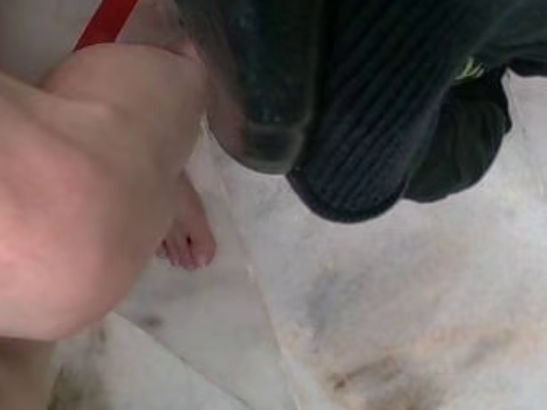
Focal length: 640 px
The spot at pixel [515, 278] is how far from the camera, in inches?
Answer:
26.1 in.
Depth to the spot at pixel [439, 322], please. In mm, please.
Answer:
692 mm.
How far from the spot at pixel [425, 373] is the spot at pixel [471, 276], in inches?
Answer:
4.8 in.
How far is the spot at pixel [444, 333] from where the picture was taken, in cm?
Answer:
69.3 cm.
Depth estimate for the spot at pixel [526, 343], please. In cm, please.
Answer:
67.2 cm.
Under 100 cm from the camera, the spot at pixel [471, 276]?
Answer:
Yep.
